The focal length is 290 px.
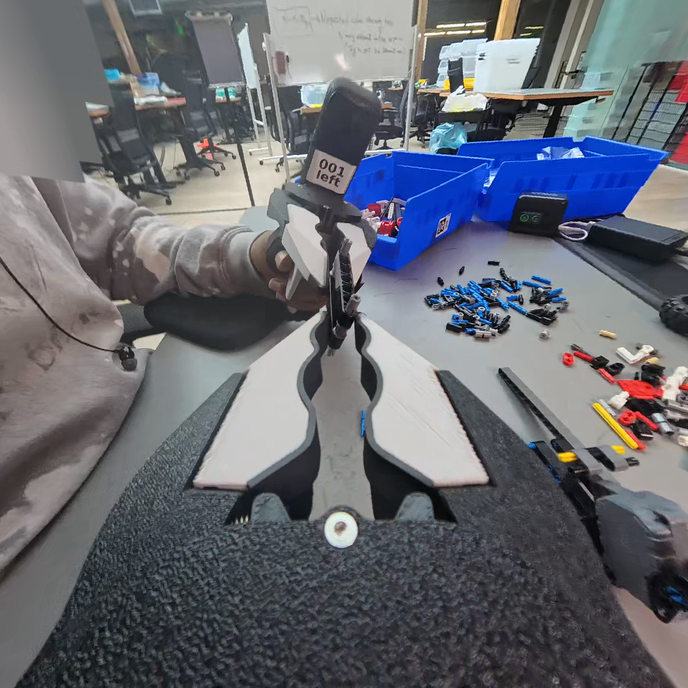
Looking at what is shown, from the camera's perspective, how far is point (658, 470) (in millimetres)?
204

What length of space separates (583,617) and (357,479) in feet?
0.572

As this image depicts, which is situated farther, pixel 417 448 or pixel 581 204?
pixel 581 204

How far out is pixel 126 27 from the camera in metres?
4.179

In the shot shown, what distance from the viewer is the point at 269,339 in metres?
0.329

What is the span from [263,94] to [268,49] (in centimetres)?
250.7

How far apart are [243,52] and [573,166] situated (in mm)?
4125

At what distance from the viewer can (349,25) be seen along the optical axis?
1783mm

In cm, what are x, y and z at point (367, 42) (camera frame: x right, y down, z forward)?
(15.2, -192.6, 184.1)

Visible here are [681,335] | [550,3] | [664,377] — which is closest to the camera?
[664,377]

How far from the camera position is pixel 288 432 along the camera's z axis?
7.4 centimetres

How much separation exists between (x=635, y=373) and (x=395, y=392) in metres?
0.306

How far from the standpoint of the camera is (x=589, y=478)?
0.178 meters

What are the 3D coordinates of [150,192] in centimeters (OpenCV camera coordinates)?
(-225.0, -175.8, 336.0)

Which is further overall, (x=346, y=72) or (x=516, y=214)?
(x=346, y=72)

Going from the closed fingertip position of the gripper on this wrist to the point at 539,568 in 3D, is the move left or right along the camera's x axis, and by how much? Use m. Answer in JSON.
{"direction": "right", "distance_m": 0.034}

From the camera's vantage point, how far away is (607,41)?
4044mm

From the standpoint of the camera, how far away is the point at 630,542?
14.2cm

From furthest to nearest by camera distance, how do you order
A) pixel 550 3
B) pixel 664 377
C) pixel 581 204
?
pixel 550 3
pixel 581 204
pixel 664 377

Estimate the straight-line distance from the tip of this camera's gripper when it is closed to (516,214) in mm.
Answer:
507

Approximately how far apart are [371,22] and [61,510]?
2655 mm

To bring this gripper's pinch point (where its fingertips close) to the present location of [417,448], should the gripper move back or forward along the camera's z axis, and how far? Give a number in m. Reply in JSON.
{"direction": "back", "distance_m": 0.082}

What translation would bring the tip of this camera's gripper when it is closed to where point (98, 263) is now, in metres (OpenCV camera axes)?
(-0.290, -0.081, 0.189)

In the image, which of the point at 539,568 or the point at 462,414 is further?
the point at 462,414

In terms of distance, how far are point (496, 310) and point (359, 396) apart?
21.3cm

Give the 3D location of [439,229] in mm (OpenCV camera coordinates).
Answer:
(157, -189, 475)

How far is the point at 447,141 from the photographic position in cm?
259.8
